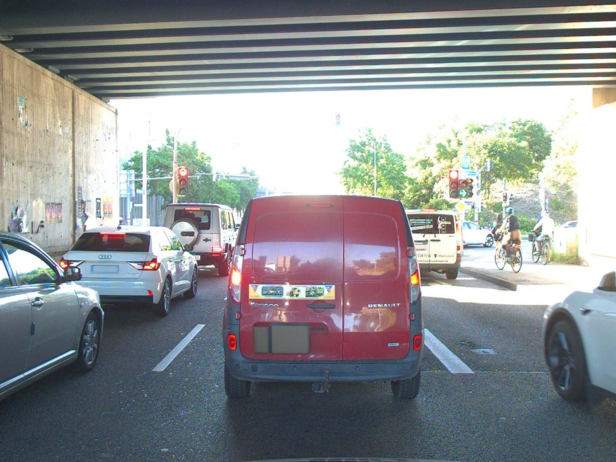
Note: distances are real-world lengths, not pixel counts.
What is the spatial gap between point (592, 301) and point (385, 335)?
71.6 inches

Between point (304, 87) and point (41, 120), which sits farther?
point (304, 87)

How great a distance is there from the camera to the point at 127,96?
19780 millimetres

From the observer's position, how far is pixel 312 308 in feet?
16.7

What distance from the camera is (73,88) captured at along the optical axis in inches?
649

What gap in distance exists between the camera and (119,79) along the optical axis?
17755 mm

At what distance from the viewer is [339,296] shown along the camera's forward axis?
5.01m

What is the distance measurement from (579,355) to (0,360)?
15.4 ft

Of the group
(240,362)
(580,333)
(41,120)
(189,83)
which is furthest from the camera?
(189,83)

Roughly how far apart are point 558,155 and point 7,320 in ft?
180

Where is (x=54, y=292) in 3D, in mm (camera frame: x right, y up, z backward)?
(-2213, -507, -5501)

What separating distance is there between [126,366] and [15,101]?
8.70 m

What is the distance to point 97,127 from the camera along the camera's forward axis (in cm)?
1838

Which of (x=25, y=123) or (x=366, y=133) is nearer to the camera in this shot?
(x=25, y=123)

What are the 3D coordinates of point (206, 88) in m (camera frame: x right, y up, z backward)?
(-3.00, 3.99, -18.37)

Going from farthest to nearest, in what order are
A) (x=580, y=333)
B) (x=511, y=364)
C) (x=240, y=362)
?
(x=511, y=364) > (x=580, y=333) > (x=240, y=362)

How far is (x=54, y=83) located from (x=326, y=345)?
41.9ft

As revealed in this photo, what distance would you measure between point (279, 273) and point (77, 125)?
13529mm

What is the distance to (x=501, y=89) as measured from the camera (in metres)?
18.3

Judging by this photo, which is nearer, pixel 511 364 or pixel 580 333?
pixel 580 333

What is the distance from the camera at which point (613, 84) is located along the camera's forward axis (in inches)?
694

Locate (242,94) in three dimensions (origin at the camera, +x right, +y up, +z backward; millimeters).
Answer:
(-2032, 4026, -19338)

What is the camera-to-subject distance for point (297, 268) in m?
5.07
